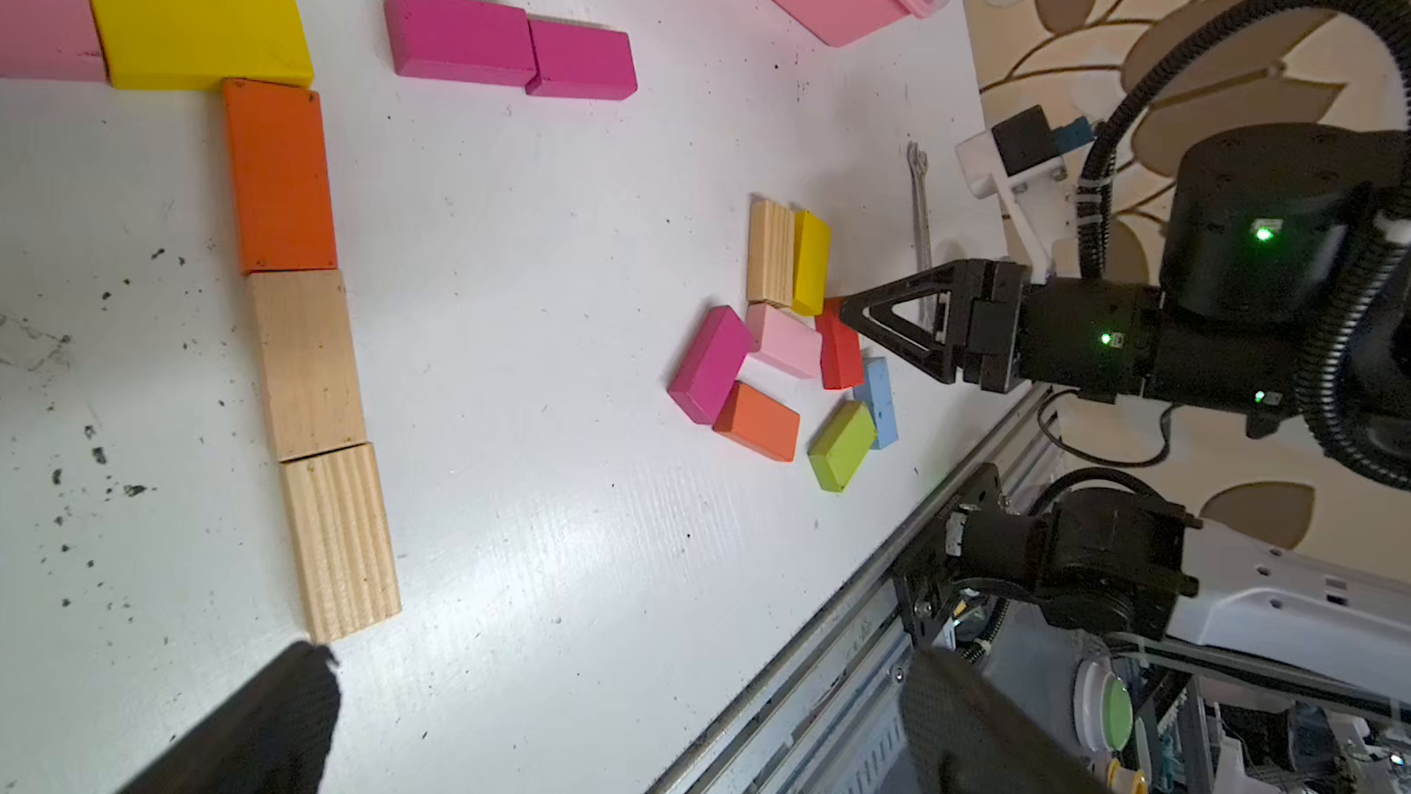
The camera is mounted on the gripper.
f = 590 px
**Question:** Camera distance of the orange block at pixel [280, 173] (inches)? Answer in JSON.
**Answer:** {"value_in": 8.0}

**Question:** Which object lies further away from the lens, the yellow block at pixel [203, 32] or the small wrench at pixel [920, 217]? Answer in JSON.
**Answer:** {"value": "small wrench"}

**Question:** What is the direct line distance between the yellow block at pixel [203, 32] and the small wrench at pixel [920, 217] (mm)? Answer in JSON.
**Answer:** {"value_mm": 506}

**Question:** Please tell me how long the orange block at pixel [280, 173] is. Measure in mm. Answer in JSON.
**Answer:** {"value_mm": 60}

